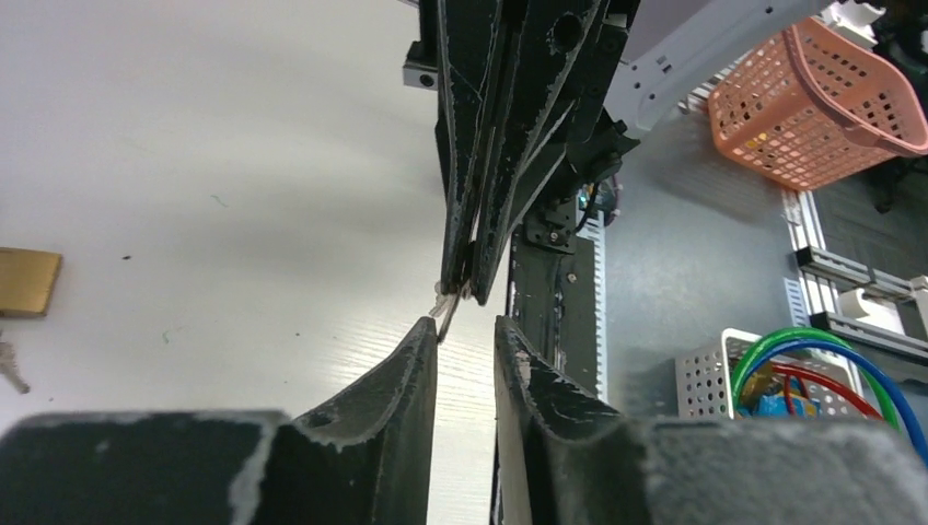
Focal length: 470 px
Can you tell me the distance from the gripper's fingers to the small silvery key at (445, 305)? roughly 0.3 inches
